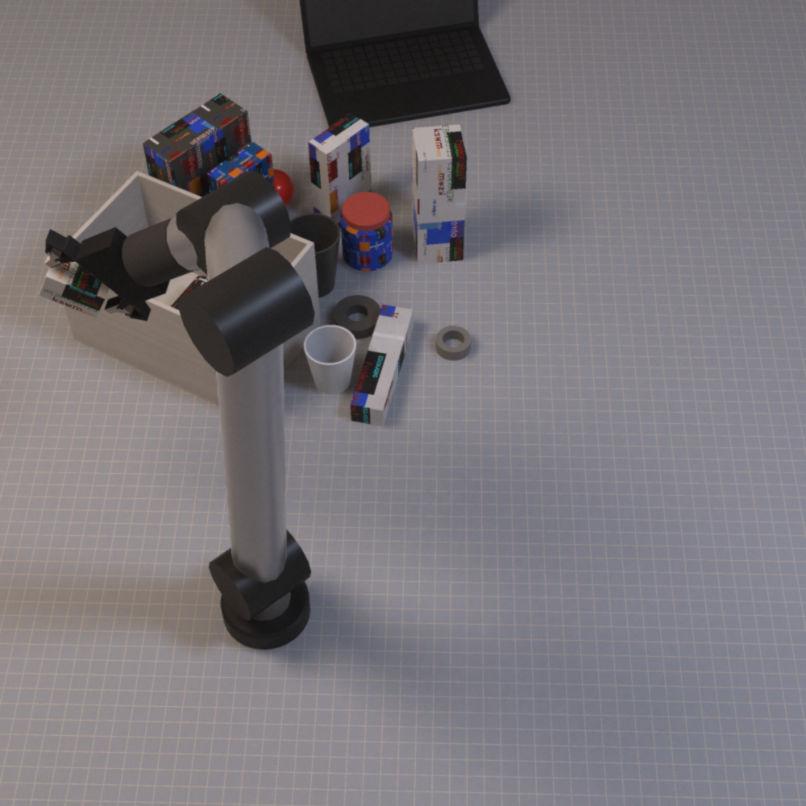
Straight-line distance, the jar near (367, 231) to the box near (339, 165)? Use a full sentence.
The box near (339, 165) lies at a distance from the jar near (367, 231) of about 0.11 m.
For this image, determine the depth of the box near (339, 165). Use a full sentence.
The box near (339, 165) has a depth from the camera of 2.13 m.
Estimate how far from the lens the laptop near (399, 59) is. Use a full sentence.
The camera is separated from the laptop near (399, 59) by 2.47 m.
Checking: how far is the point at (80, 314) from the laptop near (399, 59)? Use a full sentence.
The point at (80, 314) and the laptop near (399, 59) are 0.78 m apart.
